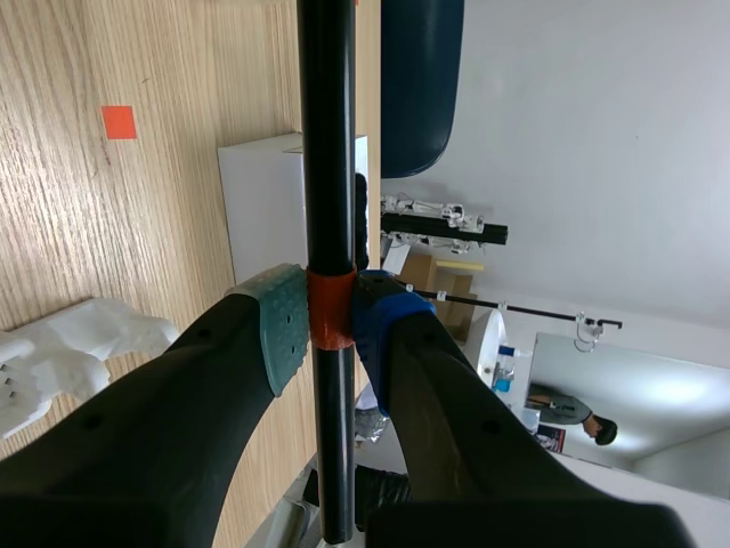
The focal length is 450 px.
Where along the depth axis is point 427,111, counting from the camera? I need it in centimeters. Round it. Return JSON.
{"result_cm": 62}
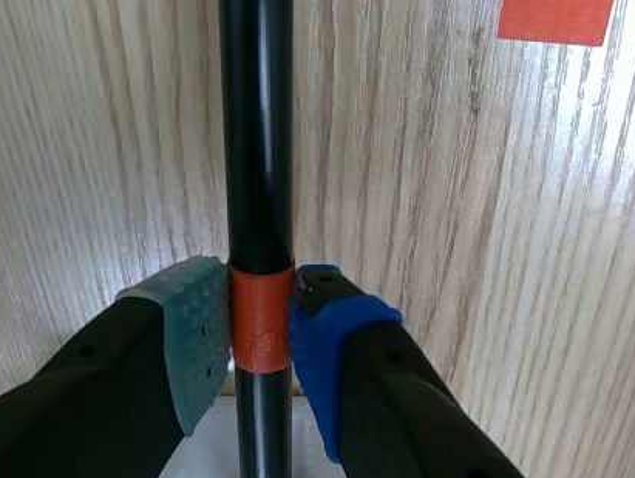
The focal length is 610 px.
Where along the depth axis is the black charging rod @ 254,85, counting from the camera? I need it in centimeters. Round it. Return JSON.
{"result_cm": 9}
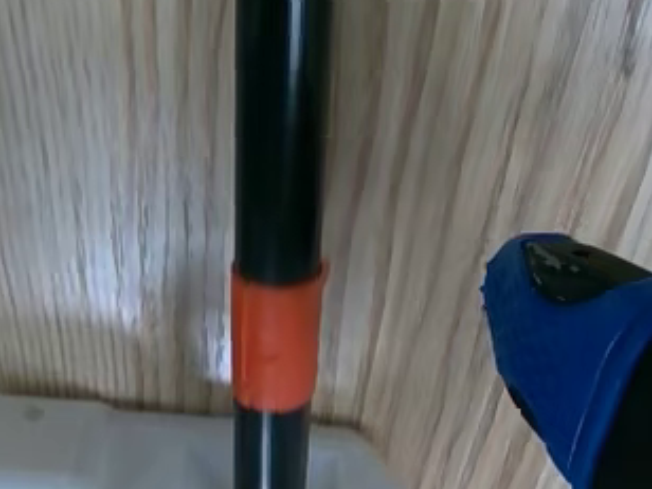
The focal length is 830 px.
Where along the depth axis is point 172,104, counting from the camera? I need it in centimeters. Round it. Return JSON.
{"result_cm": 12}
